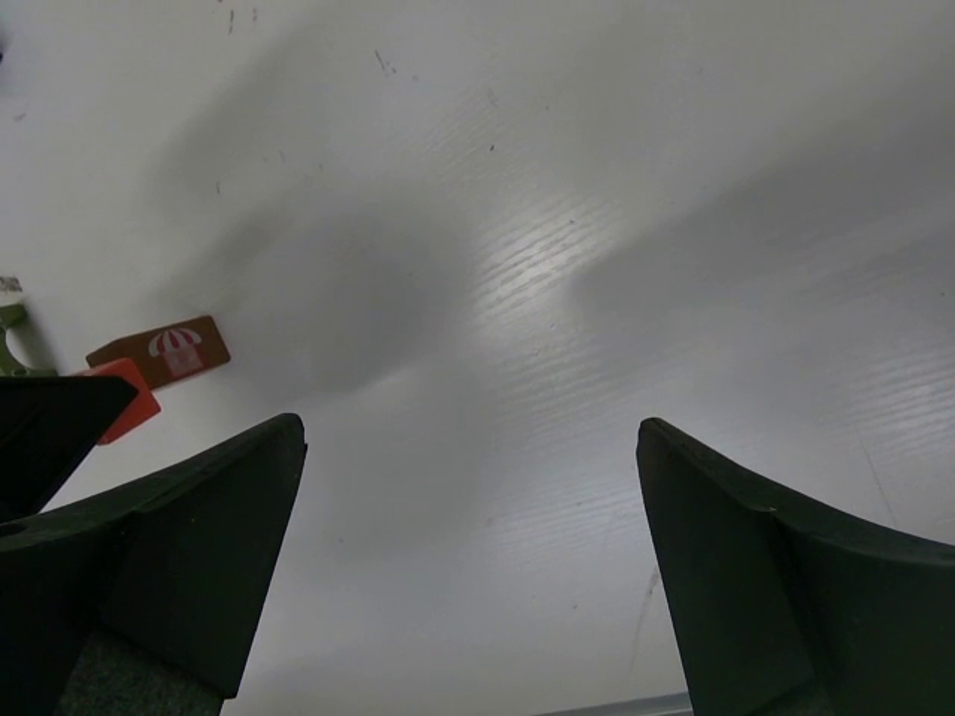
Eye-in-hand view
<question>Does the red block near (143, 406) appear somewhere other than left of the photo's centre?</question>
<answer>no</answer>
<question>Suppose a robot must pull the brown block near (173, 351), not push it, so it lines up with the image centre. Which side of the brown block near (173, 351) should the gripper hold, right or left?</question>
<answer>right</answer>
